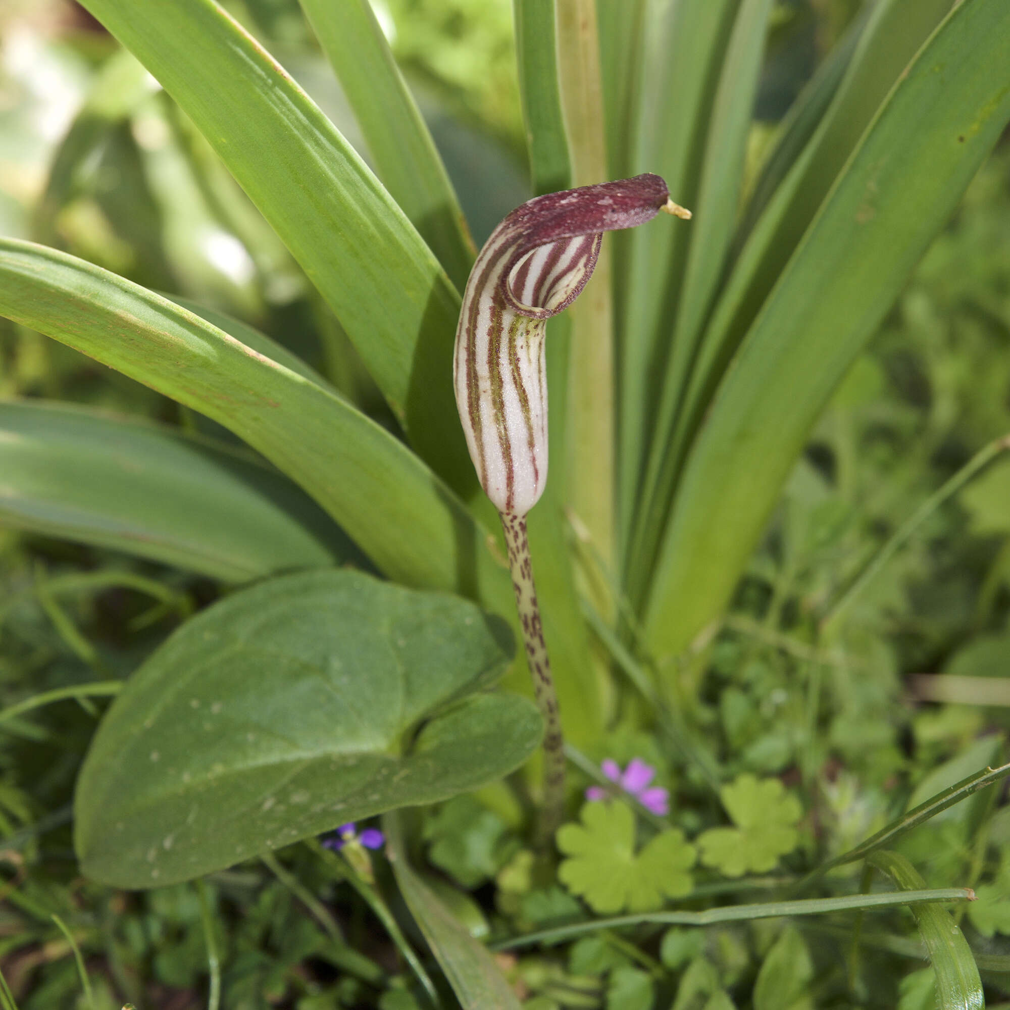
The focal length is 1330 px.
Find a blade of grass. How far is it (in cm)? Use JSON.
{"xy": [742, 912], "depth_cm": 28.3}
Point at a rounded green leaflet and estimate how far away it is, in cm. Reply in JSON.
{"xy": [293, 723], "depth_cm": 30.8}
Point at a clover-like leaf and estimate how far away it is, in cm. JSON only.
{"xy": [620, 862], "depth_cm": 32.8}
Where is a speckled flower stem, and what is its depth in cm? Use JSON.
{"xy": [537, 675], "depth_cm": 29.8}
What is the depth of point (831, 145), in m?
0.328
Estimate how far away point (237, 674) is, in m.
0.314
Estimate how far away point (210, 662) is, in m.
0.314
